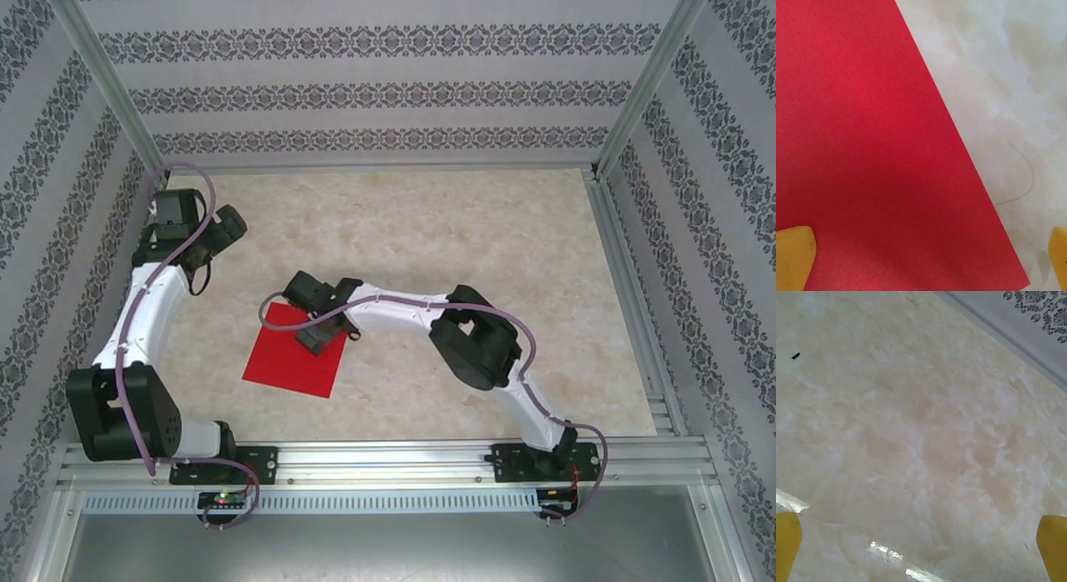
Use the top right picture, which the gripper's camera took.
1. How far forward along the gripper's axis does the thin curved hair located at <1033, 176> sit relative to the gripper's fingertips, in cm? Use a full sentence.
Moving straight along its axis, the tool tip reaches the level of the thin curved hair located at <1033, 176> after 2.4 cm.
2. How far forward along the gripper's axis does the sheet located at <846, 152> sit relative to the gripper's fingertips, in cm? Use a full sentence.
Moving straight along its axis, the tool tip reaches the level of the sheet located at <846, 152> after 1.6 cm.
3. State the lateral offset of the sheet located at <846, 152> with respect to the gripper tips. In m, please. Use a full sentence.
With respect to the gripper tips, the lateral displacement of the sheet located at <846, 152> is 0.034 m left.
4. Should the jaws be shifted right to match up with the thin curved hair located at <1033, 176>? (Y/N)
Y
